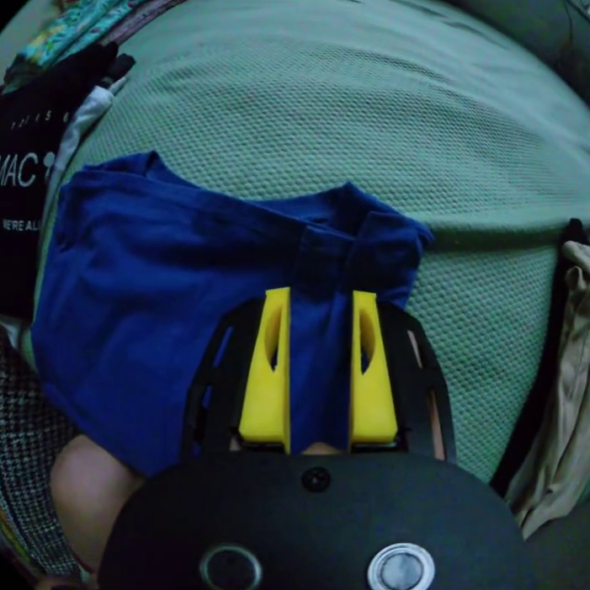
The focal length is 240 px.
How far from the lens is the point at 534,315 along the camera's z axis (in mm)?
159

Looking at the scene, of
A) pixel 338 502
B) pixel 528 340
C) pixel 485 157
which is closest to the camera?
pixel 338 502

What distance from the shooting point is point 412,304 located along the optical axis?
175 millimetres

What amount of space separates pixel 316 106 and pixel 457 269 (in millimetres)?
212

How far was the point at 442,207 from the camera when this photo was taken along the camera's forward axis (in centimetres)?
18.2

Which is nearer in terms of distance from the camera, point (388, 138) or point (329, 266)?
point (329, 266)

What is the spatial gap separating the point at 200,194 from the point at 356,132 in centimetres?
15.6

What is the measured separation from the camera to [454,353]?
167 millimetres

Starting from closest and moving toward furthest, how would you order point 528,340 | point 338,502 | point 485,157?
1. point 338,502
2. point 528,340
3. point 485,157

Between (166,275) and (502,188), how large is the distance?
1.155 ft

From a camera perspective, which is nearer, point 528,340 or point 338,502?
point 338,502

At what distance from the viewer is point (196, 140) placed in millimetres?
197

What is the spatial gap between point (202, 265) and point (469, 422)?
0.271 meters

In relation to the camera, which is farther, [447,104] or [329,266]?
[447,104]

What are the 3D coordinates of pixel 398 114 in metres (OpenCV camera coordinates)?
(0.105, -0.198, 0.195)

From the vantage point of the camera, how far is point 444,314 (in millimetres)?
171

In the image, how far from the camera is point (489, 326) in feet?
0.544

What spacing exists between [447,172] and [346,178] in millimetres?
110

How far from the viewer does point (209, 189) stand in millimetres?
190

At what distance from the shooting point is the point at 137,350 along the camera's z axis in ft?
0.585

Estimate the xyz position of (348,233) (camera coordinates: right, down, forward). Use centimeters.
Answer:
(3.9, -4.6, 16.7)

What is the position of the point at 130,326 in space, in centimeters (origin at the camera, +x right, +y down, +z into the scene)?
(-14.5, 2.6, 18.0)

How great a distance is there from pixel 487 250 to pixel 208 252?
0.248 meters
